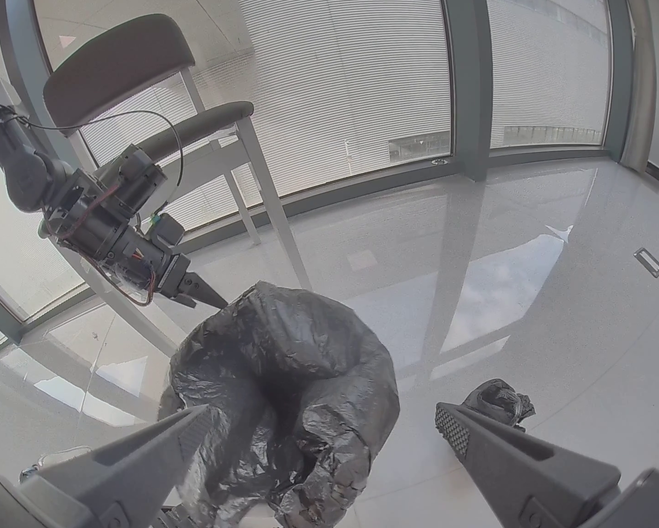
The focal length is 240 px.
Q: Does the spot at pixel column 367, row 266 or the spot at pixel column 488, row 393 sit farther from the camera?
a: the spot at pixel column 488, row 393
b: the spot at pixel column 367, row 266
A: b
Q: Does the spot at pixel column 241, row 84 or the spot at pixel column 326, row 160 sit farther from the camera?
a: the spot at pixel column 326, row 160
b: the spot at pixel column 241, row 84
A: a
Q: Does the spot at pixel column 231, row 260 or the spot at pixel column 351, row 447 sit farther from the camera?
a: the spot at pixel column 231, row 260
b: the spot at pixel column 351, row 447
A: a
Q: In three-dimensional space, how far apart are the spot at pixel column 326, row 160 and the spot at pixel column 241, row 84?
a: 41.4 cm
b: 58.6 cm
c: 83.1 cm
d: 117.7 cm
A: a
Q: please estimate depth for the spot at pixel column 203, row 89
a: 45.1 cm
b: 64.7 cm
c: 133.1 cm
d: 92.8 cm
A: b
